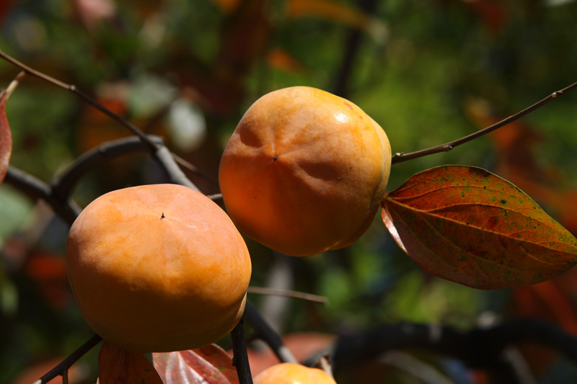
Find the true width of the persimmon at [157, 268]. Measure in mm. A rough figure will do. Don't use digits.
Seventy millimetres.
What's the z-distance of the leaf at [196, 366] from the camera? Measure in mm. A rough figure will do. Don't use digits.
Three hundred thirty-three millimetres.
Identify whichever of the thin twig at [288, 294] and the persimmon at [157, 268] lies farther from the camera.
The thin twig.
